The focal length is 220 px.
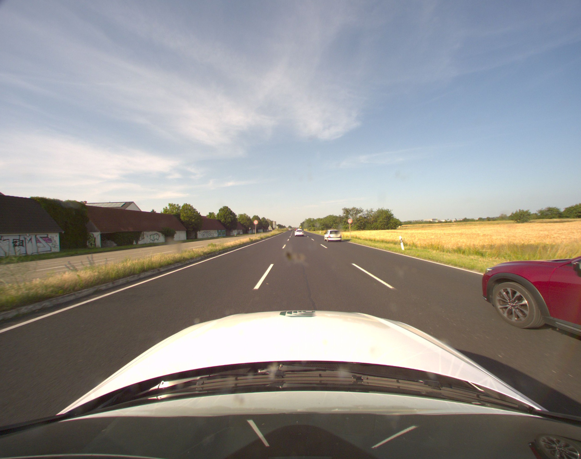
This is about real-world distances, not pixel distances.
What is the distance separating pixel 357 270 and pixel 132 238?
4188 cm

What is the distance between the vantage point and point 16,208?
78.4ft

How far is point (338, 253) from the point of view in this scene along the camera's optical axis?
13.3 metres

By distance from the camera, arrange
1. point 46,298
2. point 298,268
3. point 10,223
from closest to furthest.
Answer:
1. point 46,298
2. point 298,268
3. point 10,223

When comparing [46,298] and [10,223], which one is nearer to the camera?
[46,298]

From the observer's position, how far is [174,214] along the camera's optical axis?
182 ft

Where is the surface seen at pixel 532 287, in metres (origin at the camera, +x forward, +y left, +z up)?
(3.12, -3.42, -0.84)

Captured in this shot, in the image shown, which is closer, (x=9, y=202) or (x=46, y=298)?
(x=46, y=298)

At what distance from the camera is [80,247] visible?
30.4m

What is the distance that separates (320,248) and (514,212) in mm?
98639

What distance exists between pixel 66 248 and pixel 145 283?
34344 millimetres

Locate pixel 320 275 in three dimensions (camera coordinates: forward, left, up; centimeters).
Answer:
(707, -84, -152)

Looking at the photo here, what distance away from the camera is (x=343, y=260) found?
10.5 m

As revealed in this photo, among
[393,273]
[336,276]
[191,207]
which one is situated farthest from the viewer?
[191,207]

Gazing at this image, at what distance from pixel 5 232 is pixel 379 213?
75.1 m

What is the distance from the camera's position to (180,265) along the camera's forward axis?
951cm

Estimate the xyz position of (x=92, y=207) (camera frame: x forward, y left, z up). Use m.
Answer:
(33.78, 31.36, 3.19)

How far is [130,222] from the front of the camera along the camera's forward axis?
38.9 meters

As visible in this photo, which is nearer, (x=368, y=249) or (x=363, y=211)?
(x=368, y=249)

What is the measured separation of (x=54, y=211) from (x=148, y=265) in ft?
108

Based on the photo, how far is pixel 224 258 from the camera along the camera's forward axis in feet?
38.6

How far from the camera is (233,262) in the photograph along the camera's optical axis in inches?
408

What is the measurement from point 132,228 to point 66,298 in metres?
40.7
